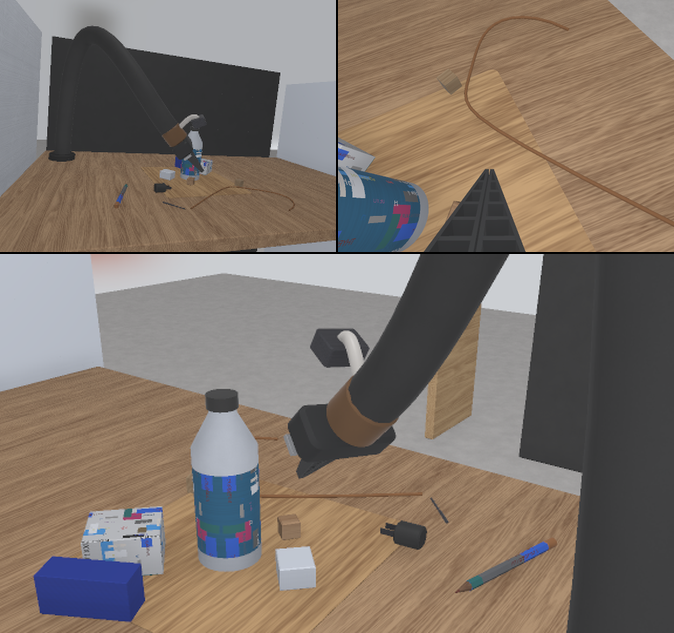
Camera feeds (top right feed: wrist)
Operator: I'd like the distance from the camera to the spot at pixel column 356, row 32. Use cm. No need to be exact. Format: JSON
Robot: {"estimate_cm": 32}
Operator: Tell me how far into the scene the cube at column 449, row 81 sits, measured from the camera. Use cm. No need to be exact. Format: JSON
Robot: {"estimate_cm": 22}
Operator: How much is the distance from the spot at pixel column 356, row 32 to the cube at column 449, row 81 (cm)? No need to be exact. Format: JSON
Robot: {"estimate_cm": 25}
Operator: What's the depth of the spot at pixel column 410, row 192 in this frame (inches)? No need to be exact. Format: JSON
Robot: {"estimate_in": 6}
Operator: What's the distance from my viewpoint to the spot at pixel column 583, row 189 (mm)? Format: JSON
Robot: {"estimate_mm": 166}
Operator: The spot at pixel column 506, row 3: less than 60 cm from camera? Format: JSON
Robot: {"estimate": true}
